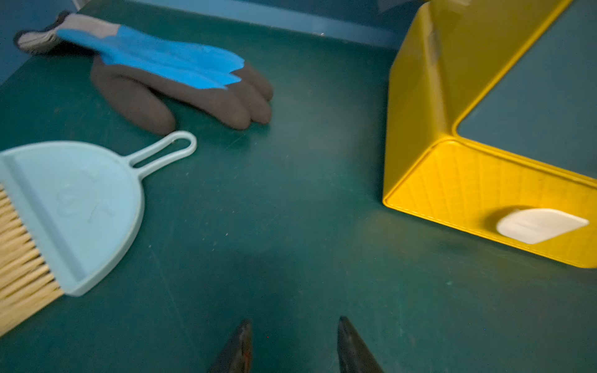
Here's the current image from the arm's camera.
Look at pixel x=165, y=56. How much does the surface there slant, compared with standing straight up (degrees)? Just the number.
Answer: 81
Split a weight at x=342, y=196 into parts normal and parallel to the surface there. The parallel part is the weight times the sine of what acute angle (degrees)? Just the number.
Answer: 0
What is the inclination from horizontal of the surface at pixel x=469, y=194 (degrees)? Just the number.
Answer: 88
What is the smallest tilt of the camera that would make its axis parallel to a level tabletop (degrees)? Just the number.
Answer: 56
